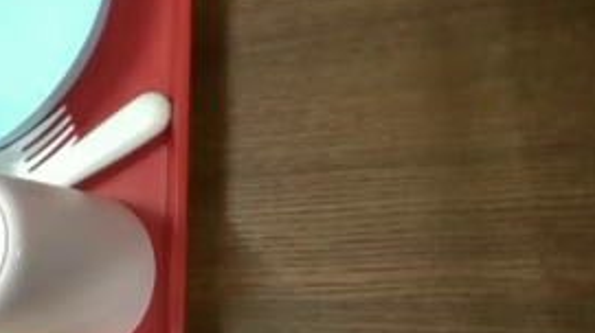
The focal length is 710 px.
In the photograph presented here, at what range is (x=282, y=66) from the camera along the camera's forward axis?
1.026 feet

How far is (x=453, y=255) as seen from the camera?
0.274 m

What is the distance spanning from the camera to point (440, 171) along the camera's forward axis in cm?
28.4

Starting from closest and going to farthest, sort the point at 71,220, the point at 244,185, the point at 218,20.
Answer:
the point at 71,220 → the point at 244,185 → the point at 218,20

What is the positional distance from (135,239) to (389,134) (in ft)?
0.367

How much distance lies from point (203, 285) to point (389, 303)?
7.7cm

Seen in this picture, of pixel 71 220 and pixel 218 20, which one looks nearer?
pixel 71 220

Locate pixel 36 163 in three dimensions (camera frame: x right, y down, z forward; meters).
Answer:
(-0.123, -0.002, 0.324)

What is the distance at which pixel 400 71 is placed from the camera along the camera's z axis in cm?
29.8

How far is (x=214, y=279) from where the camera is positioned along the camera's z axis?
11.62 inches

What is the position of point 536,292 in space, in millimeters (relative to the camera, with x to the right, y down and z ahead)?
(83, 45, 263)

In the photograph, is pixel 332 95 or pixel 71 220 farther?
pixel 332 95

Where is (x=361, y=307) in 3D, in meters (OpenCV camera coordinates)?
(0.024, 0.055, 0.277)

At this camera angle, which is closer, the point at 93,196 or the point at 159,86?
the point at 93,196

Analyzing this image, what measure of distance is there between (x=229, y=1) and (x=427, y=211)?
131 mm

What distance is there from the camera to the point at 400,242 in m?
0.280

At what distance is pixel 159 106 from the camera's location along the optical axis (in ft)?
1.016

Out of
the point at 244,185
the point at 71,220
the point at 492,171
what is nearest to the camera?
the point at 71,220

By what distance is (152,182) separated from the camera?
1.020 ft

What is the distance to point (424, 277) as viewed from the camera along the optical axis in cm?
27.4

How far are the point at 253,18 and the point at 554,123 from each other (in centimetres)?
13.1

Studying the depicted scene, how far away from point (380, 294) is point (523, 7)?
0.122 meters

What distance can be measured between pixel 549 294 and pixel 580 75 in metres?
0.081
